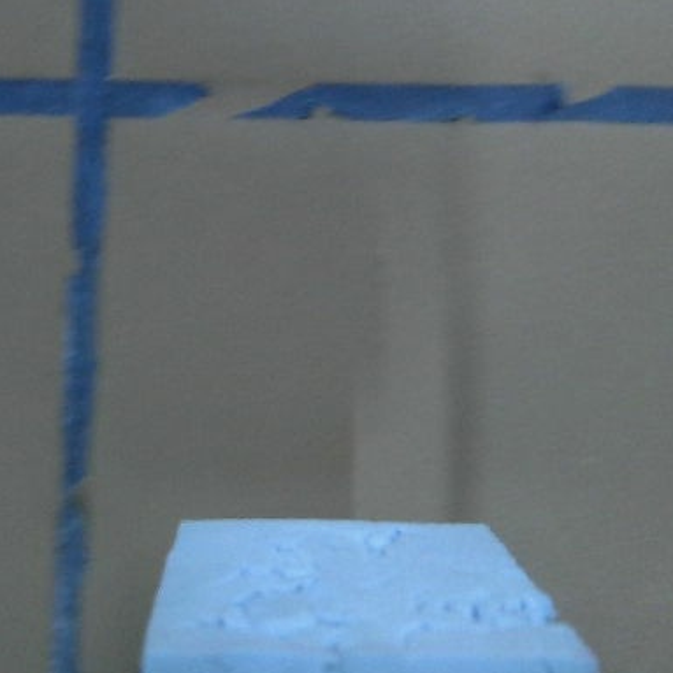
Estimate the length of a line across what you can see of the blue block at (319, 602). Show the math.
Real size ~ 6.8 cm
Endpoints: (155, 602), (550, 602)
Size in the image = 550 - 155 = 395 px
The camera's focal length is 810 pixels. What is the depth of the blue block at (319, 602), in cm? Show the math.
Depth = focal length * real size / size in the image = 810 * 6.8 / 395 = 13.9 cm
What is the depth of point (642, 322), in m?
0.222
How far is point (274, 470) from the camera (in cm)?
22.6
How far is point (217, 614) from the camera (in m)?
0.136
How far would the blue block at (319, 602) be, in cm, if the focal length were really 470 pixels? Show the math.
Depth = focal length * real size / size in the image = 470 * 6.8 / 395 = 8.1 cm
